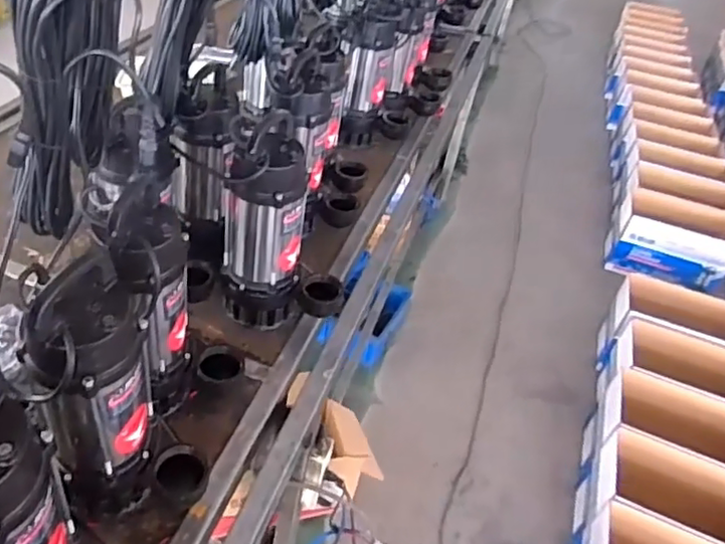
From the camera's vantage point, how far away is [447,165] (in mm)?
2771

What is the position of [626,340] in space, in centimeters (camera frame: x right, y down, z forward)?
(84.9, 21.7, 218.5)

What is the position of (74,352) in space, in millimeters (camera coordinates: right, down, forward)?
(-292, 82, 593)

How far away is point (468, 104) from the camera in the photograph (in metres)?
2.50

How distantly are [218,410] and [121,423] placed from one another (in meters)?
0.25

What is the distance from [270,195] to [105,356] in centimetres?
38.4

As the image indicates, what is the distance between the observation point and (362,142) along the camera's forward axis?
63.37 inches

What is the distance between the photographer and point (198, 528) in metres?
0.83

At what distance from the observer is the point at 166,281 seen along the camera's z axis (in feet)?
2.57

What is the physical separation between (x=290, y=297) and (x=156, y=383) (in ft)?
1.03

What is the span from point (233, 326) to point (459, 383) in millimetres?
1216

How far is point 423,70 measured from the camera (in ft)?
6.17

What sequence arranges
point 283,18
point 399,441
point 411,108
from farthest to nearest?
point 399,441 > point 411,108 > point 283,18

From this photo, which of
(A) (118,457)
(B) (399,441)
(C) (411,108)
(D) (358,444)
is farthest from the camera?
(B) (399,441)

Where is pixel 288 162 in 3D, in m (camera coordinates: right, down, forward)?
(-0.116, -0.168, 0.921)

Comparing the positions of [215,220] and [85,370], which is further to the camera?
[215,220]

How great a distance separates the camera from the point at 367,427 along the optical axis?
1960 mm

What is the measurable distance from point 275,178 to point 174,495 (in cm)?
45.8

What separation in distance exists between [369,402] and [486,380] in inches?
16.50

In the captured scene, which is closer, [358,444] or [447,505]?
[358,444]

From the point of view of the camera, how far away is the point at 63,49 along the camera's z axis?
0.63m

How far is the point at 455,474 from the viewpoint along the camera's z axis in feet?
6.30

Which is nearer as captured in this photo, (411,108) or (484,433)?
(411,108)
